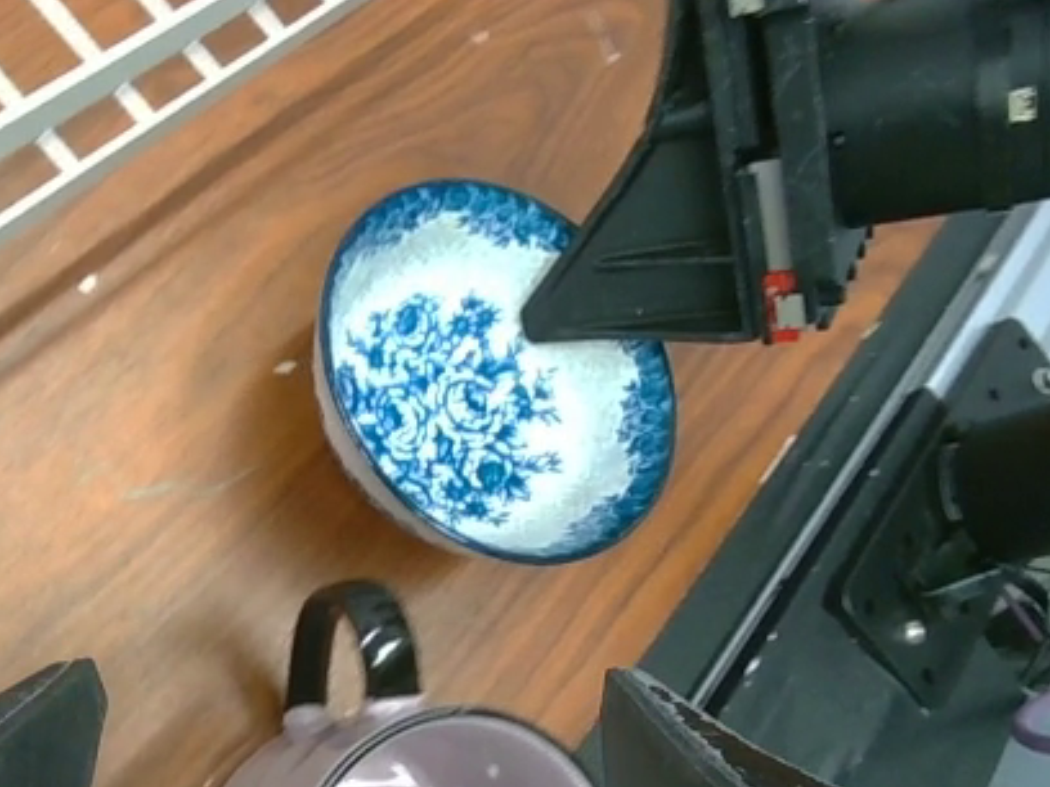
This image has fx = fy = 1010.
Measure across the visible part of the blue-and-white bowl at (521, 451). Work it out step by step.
Real size ≈ 11.7 cm
Edges: (363, 220), (606, 546)
Apparent size = √((606 - 363)² + (546 - 220)²) = 407 px
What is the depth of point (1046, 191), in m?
0.24
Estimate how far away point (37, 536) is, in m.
0.28
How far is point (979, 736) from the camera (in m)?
0.42
